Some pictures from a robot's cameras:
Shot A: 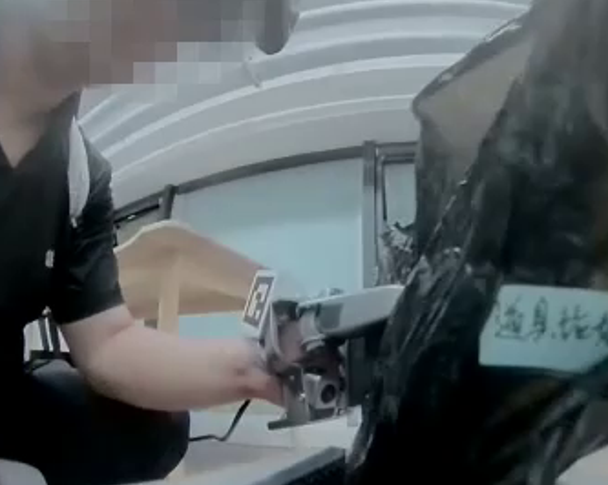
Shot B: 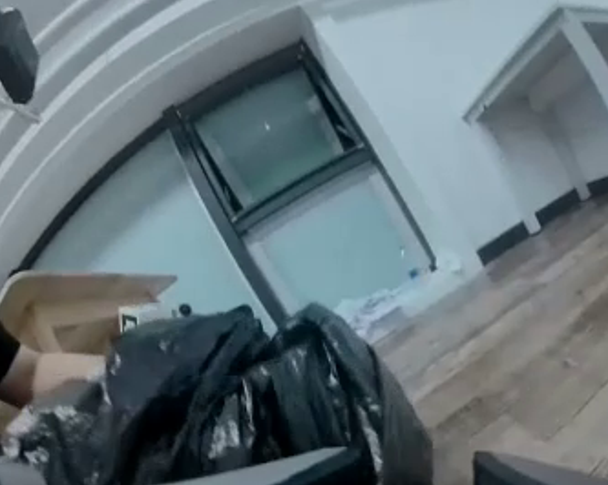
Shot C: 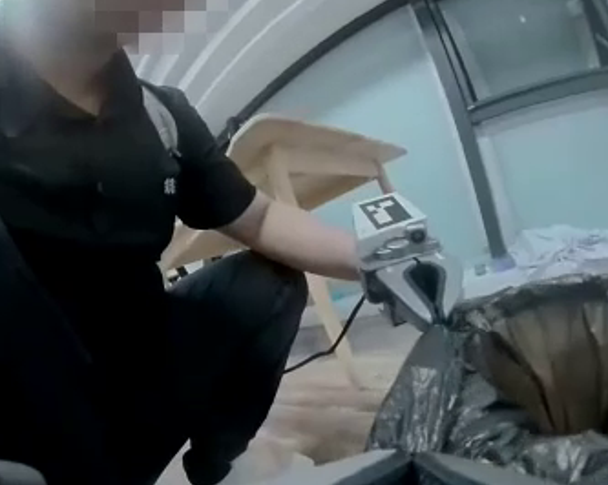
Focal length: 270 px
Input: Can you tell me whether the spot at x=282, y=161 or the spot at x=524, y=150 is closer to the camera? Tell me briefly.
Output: The spot at x=282, y=161, I think.
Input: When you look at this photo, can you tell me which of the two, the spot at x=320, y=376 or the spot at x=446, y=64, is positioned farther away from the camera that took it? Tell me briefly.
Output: The spot at x=446, y=64 is the farther one.
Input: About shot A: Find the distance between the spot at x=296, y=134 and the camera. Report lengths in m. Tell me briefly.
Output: 2.00 m from the camera.
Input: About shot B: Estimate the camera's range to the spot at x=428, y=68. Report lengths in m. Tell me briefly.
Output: Approximately 1.44 m.
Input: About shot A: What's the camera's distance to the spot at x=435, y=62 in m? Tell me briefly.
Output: It's roughly 1.49 m from the lens.
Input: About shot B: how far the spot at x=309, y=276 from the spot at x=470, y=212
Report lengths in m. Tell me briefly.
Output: They're about 0.97 m apart.
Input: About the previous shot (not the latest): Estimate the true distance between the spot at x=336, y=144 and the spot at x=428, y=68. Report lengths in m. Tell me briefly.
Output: Somewhere around 0.72 m.
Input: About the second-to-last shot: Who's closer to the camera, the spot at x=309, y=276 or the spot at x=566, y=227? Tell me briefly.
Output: The spot at x=566, y=227, I think.
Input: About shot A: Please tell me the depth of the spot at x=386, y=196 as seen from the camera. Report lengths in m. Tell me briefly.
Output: Maybe 1.84 m.
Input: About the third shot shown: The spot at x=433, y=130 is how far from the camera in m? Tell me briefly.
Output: Roughly 1.45 m.
